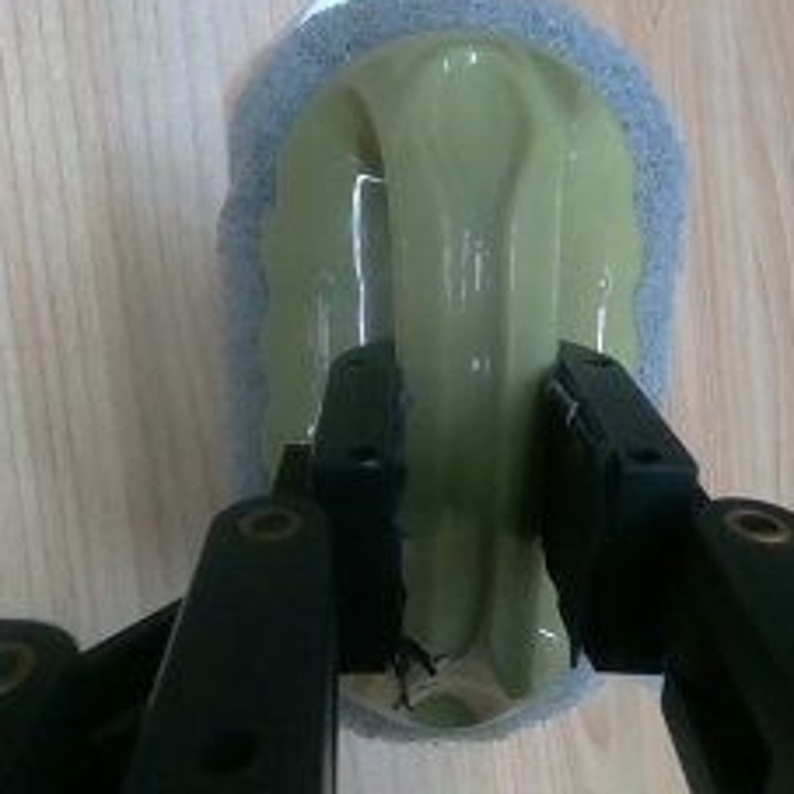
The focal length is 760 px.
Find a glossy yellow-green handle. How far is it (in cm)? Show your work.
Pixel: (452, 243)
Edge pixels: (451, 33), (451, 725)
Span in pixels = 725 - 33 = 692 px
True span ≈ 9.2 cm
Depth = focal length × true span / span in pixels = 760 × 9.2 / 692 = 10.1 cm
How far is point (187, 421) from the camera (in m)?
0.191
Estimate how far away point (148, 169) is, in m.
0.185
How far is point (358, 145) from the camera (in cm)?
9.9
